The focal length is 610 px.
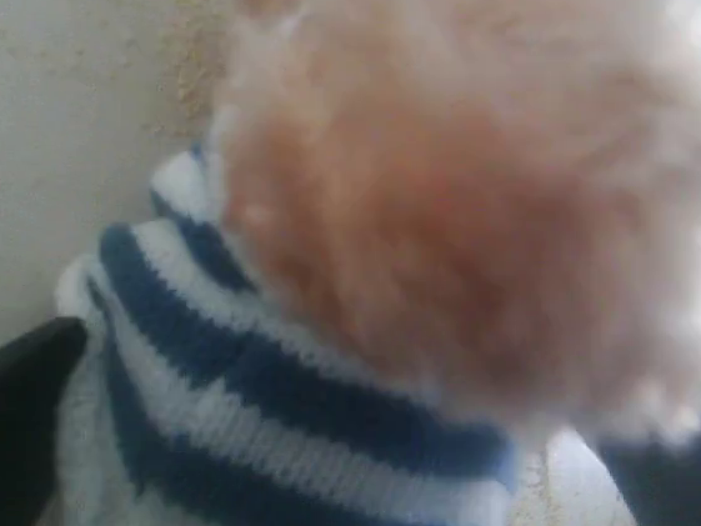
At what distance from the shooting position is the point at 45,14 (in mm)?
160

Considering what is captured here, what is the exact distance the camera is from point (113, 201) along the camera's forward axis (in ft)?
0.542

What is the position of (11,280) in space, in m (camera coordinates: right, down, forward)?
(-0.080, 0.004, 0.146)

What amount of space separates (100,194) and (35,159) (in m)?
0.018

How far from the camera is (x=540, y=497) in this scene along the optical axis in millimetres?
295

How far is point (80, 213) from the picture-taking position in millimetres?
159

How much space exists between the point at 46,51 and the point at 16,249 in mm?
53

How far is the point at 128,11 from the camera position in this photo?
0.578 feet

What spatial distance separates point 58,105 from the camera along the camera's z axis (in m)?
0.159

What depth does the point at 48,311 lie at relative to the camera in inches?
5.93

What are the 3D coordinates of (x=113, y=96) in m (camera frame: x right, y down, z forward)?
(-0.066, -0.046, 0.169)

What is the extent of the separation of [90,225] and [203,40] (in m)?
0.072

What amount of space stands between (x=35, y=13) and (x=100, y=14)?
0.018m

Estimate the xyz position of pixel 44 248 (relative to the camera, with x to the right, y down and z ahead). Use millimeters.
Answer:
(-75, -4, 152)

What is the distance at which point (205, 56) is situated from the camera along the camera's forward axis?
19.2 cm

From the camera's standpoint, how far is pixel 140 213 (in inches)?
6.68
